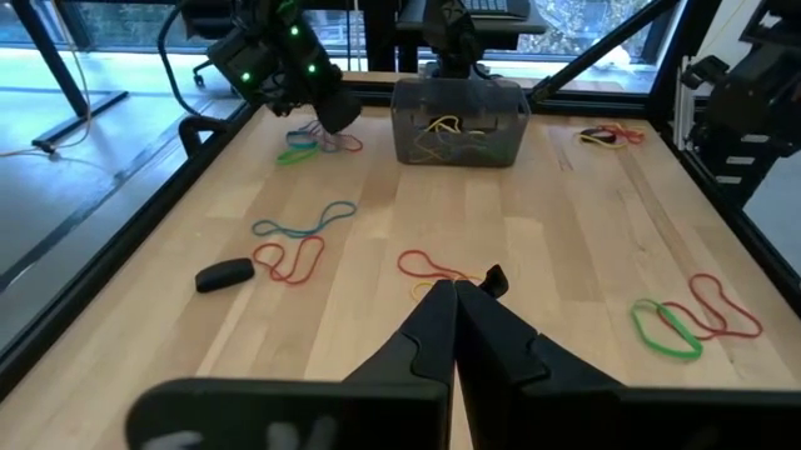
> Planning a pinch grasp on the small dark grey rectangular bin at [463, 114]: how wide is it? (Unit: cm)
18.6 cm
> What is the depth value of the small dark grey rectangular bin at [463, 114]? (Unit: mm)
676 mm
